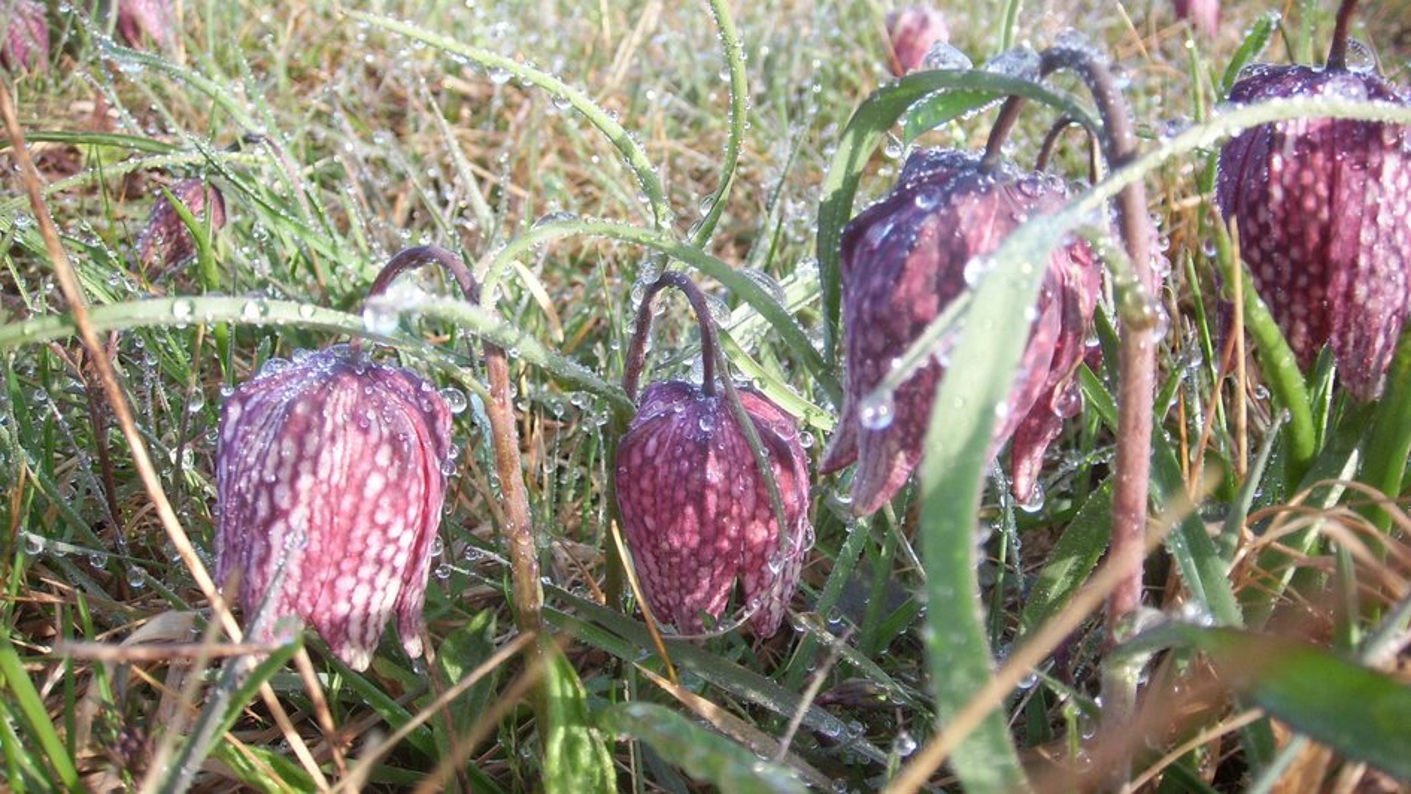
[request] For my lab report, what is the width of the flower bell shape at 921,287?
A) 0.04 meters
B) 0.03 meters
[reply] B) 0.03 meters
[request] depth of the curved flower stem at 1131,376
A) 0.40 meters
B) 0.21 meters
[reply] B) 0.21 meters
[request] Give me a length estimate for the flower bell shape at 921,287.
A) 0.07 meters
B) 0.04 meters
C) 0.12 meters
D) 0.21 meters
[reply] B) 0.04 meters
